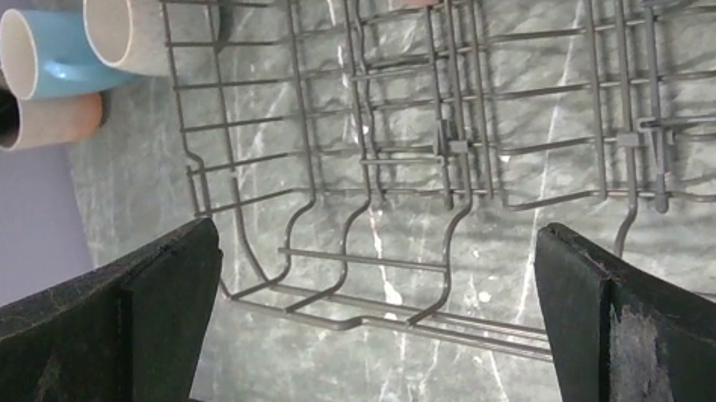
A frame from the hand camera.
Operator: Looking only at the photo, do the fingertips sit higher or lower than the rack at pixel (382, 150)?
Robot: lower
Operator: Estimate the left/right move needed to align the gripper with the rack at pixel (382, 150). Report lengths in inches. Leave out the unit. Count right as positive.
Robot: -0.4
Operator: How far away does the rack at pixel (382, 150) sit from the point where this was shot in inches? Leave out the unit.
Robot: 16.3
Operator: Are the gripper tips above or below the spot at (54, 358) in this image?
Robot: above
